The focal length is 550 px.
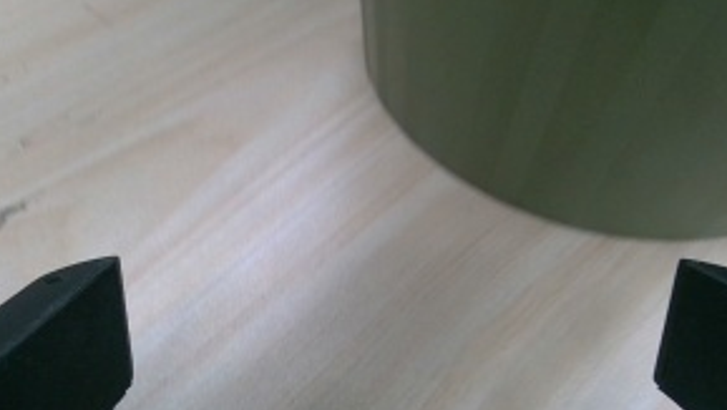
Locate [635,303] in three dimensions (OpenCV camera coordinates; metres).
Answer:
(0.070, 0.025, 0.141)

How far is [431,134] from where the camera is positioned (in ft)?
0.527

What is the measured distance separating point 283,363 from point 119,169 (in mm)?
81

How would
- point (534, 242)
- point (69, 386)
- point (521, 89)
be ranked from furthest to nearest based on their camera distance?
1. point (534, 242)
2. point (521, 89)
3. point (69, 386)

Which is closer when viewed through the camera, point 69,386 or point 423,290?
point 69,386

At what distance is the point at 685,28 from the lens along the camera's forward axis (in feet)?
0.329

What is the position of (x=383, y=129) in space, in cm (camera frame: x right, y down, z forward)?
(0.6, -2.4, 17.6)

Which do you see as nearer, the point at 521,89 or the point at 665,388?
the point at 665,388

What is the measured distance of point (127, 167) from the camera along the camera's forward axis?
164 millimetres

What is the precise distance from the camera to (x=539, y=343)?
0.134 m

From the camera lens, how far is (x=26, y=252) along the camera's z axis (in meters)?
0.146

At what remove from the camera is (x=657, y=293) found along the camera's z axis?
0.470 ft

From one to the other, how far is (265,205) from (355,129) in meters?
0.040

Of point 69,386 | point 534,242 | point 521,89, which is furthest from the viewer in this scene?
point 534,242

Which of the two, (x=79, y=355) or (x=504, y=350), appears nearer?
(x=79, y=355)

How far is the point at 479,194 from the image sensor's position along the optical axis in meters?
0.161

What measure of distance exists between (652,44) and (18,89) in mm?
189

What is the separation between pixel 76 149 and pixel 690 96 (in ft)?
0.539

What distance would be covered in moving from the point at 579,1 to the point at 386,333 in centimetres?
8.3

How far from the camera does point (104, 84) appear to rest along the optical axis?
0.186 metres

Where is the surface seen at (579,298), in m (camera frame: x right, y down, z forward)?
(0.056, 0.024, 0.142)

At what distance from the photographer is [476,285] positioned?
14.3cm

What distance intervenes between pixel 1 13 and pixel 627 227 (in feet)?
0.761
